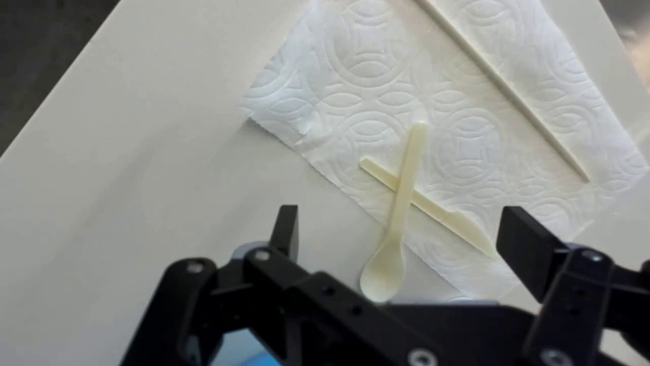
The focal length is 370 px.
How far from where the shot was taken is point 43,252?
10.12 inches

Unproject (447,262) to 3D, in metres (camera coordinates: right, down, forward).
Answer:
(0.100, 0.064, 0.308)

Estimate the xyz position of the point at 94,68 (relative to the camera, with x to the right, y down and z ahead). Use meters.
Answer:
(-0.136, -0.068, 0.219)

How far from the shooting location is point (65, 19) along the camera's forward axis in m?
0.972

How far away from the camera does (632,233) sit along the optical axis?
0.324 metres

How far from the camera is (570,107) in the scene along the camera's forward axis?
0.268m

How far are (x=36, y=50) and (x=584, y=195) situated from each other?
1245mm

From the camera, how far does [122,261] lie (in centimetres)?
26.8

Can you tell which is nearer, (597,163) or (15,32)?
(597,163)

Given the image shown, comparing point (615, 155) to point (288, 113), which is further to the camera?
point (615, 155)

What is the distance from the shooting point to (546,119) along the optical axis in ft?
0.883

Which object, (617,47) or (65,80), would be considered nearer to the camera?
(65,80)

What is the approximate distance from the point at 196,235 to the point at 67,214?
0.084 meters

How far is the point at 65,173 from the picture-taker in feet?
0.784

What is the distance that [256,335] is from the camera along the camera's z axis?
115 mm

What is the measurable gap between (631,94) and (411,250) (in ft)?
0.645

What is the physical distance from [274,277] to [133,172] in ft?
0.604

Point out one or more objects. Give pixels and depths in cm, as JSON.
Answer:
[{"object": "cream plastic spoon", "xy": [385, 269], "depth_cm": 30.1}, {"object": "white paper towel", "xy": [365, 101], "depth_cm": 24.7}, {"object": "thin stick", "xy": [508, 91], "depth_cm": 25.7}, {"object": "cream knife", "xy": [459, 226], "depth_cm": 29.4}]
